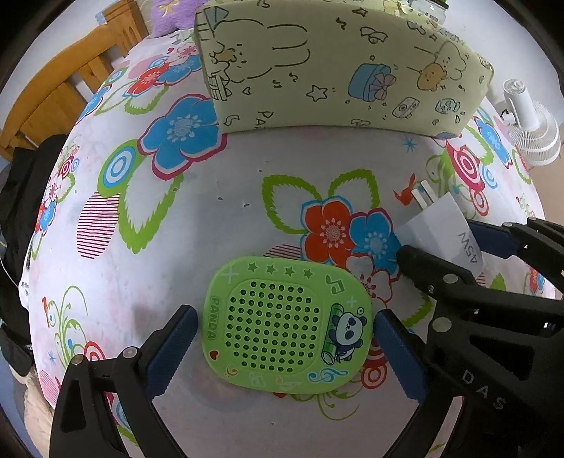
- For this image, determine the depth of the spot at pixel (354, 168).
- 13.4 cm
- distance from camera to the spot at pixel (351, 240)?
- 12.3 cm
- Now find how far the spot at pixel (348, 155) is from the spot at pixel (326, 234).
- 6.1 cm
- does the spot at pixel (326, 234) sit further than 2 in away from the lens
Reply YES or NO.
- YES
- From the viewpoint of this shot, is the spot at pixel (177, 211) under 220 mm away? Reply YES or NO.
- YES
